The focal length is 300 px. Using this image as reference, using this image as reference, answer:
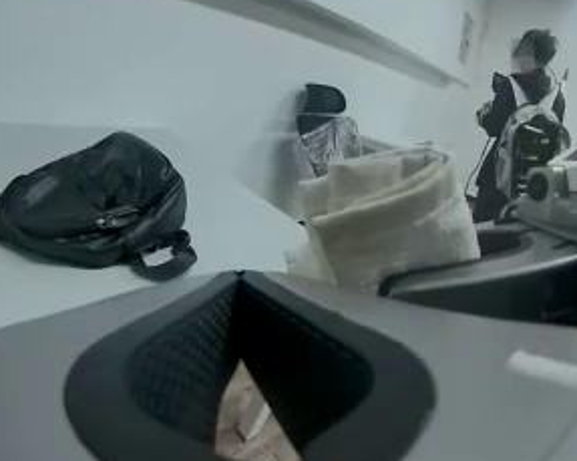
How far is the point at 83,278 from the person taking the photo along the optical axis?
403 mm

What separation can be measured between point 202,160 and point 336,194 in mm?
889

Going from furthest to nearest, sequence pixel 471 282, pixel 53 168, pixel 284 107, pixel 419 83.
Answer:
pixel 419 83 > pixel 284 107 > pixel 53 168 > pixel 471 282

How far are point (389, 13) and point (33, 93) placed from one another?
6.703ft

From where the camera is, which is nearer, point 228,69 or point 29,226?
point 29,226

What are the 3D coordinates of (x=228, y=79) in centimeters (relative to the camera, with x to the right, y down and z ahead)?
(-27.5, -69.2, 126.6)

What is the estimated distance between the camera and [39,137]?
747 mm

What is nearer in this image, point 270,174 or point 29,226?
point 29,226

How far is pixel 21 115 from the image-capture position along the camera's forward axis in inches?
30.59

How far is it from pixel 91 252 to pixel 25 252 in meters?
0.12

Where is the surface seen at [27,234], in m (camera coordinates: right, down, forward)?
(-0.387, 0.033, 0.373)

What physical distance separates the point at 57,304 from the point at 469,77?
4.20 metres

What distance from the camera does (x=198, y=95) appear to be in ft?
3.97

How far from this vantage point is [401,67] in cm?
221.4

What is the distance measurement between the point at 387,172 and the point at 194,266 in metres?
0.42

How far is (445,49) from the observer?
2.38m

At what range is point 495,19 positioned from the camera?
9.287 feet

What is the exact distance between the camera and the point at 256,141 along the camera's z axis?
5.180 ft

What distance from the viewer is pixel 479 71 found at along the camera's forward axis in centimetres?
323.9

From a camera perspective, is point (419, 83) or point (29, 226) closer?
point (29, 226)

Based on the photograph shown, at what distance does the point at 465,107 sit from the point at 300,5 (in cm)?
324.3

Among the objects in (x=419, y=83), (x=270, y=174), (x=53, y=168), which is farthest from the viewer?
(x=419, y=83)

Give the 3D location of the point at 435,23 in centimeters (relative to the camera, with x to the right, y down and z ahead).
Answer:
(132.6, -164.4, 207.9)
